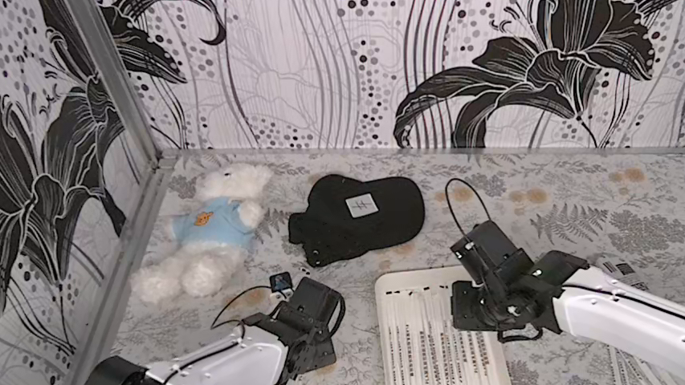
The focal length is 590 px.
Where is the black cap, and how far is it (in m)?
(343, 216), 1.087 m
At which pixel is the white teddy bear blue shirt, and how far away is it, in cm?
(214, 234), 101.8 cm
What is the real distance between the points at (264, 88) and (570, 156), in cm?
64.6
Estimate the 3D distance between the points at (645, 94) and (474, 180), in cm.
38.5
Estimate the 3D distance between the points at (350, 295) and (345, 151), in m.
0.373
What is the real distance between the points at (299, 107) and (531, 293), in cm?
72.4
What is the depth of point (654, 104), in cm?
119.7
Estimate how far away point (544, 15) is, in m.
1.041
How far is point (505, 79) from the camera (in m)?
1.141
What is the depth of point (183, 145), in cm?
126.8
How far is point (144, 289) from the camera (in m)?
0.952
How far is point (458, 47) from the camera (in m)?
1.099
